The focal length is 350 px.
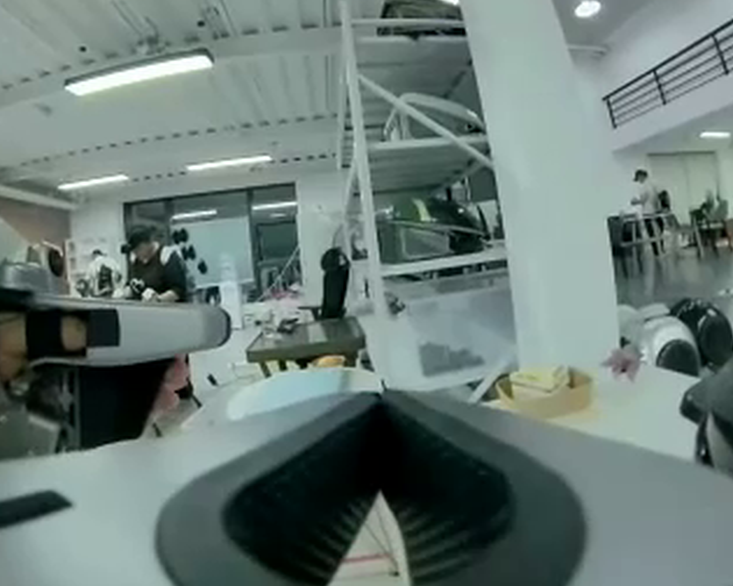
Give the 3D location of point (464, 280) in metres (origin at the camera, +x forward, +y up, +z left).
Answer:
(1.416, 0.046, -0.401)

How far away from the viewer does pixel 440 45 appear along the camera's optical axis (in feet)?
3.647

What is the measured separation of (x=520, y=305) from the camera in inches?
42.55

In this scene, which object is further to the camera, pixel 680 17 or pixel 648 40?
pixel 648 40

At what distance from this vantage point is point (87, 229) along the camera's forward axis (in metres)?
4.670

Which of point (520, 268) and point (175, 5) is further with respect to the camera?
point (175, 5)

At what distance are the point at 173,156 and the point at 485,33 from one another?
14.676ft

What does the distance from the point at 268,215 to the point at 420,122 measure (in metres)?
4.315

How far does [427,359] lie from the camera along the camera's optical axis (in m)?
1.308

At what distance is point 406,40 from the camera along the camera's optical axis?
1.073m

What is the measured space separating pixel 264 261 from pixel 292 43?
11.057ft

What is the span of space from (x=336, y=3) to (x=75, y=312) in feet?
9.105

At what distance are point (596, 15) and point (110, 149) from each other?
9.126m

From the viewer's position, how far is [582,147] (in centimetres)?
88.5

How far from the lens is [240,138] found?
163.62 inches

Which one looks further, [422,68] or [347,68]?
[422,68]

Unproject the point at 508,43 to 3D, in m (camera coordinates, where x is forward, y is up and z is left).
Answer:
(0.851, 0.754, -0.444)

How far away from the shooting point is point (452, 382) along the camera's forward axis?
49.51 inches

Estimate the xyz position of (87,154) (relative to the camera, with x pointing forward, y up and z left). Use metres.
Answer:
(3.893, 1.734, 3.937)

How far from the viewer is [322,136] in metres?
4.215

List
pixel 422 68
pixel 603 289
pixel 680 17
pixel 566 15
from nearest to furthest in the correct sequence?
pixel 603 289 → pixel 422 68 → pixel 680 17 → pixel 566 15

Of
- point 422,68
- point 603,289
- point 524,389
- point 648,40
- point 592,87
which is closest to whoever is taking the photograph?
point 524,389

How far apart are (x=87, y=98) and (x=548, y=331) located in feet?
13.912
